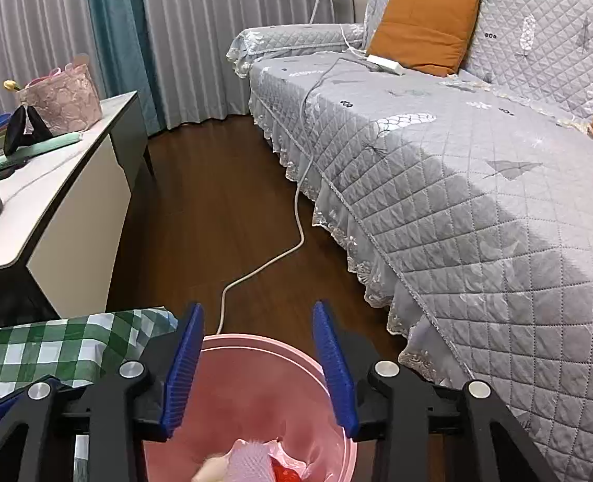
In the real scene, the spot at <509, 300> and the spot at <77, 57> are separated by 106.4 cm, point to point.
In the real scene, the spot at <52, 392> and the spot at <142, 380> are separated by 2.5 cm, point to point.
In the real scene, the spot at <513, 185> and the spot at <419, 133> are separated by 17.9 cm, point to point.
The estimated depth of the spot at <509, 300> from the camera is 28.9 cm.
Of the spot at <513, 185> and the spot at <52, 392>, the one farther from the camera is the spot at <513, 185>.
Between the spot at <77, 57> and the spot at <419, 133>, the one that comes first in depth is the spot at <419, 133>.
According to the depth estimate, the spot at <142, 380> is 6.9 cm from the camera.
